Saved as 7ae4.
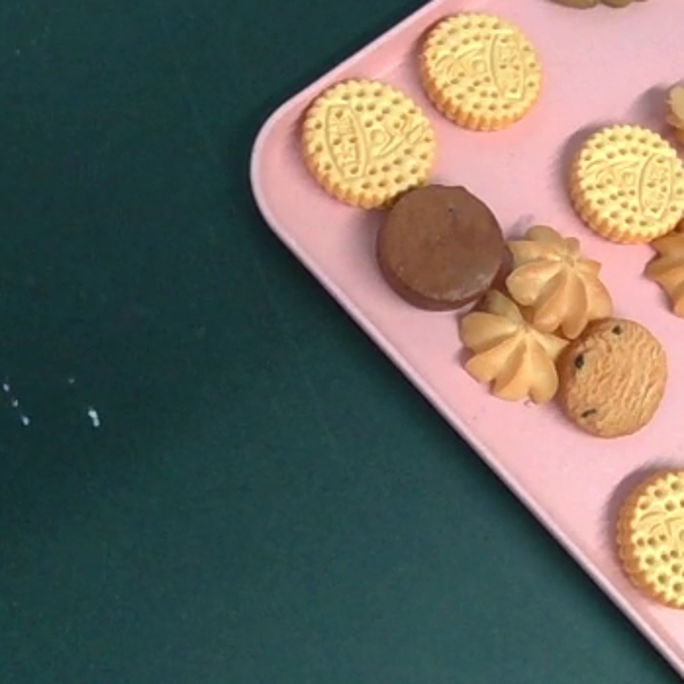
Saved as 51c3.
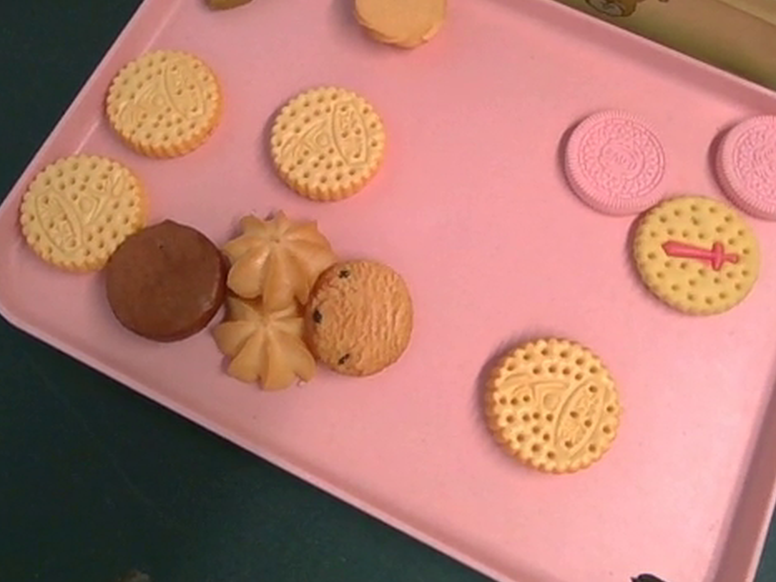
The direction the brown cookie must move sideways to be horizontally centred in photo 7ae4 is left.
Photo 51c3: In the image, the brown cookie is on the left.
